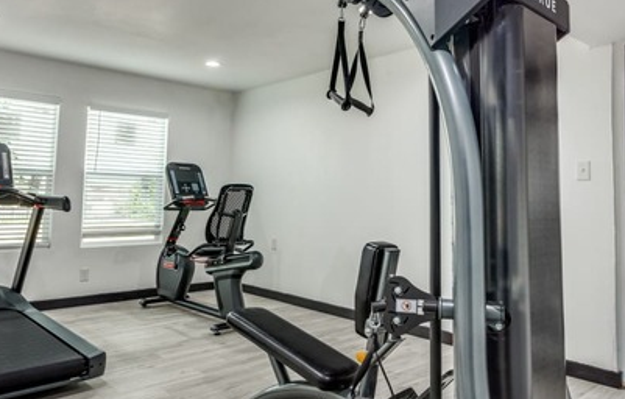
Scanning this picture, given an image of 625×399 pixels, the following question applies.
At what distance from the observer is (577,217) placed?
3009 millimetres

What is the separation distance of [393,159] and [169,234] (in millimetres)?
2540

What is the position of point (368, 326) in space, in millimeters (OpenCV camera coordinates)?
(183, 416, 1531)

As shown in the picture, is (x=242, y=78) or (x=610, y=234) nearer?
(x=610, y=234)

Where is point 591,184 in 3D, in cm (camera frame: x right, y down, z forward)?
(174, -9, 296)

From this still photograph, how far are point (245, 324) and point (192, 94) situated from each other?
3.89 metres

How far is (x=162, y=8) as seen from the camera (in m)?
3.19

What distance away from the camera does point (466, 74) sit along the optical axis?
1292 millimetres

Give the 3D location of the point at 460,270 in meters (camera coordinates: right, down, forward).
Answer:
(0.35, 0.17, 1.10)

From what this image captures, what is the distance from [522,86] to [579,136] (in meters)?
2.13

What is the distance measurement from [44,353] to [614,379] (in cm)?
333

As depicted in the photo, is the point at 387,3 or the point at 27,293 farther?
the point at 27,293

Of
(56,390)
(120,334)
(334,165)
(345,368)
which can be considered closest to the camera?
(345,368)

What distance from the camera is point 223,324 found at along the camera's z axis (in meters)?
3.89

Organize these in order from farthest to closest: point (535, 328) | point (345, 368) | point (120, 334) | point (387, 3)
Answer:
point (120, 334), point (345, 368), point (387, 3), point (535, 328)

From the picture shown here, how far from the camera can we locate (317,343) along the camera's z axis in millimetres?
2077

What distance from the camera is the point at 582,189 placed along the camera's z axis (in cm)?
300

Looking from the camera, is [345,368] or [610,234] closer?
[345,368]

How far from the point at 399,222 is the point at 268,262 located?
1.86 m

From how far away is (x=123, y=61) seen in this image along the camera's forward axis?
14.7 ft

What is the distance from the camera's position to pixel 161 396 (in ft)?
8.34

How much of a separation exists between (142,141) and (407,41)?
2.93 metres

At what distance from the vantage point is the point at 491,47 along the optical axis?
1.25 m
